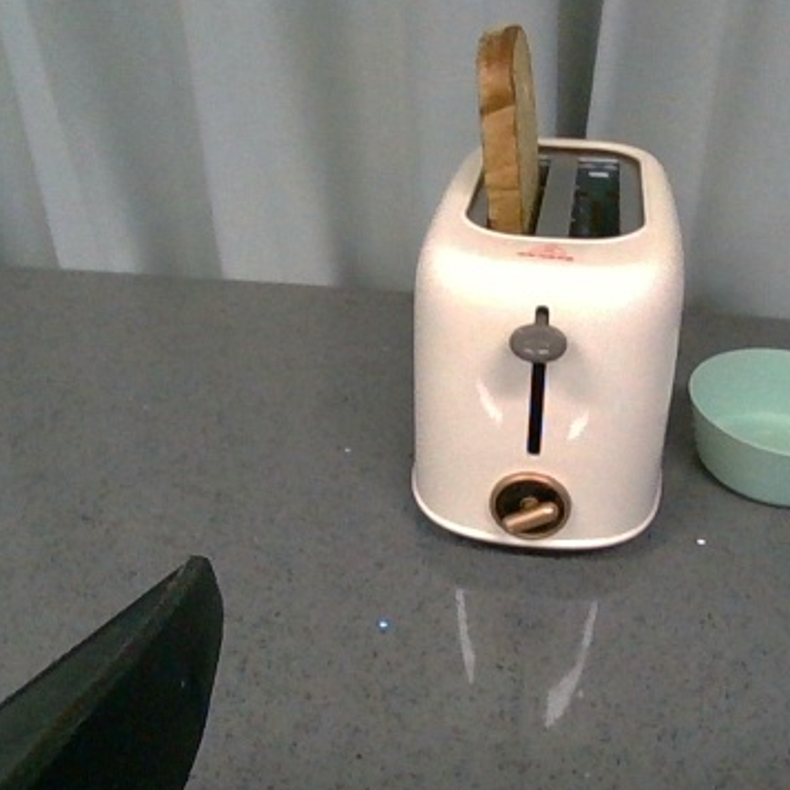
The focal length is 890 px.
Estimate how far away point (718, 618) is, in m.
0.427
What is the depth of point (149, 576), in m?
0.446
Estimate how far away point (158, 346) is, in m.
0.664
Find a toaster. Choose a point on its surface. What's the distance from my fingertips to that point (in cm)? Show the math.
Where the fingertips would meet: at (563, 594), depth ≈ 10.2 cm
Toaster: at (547, 328), depth ≈ 37.1 cm
Forward = object depth − fingertip depth = 37.1 − 10.2 = 26.9 cm
Right of the fingertips ≈ 1.7 cm
Down from the fingertips ≈ -5.5 cm
Distance = √(forward² + right² + down²) = √(26.9² + 1.7² + (-5.5)²) = 27.5 cm
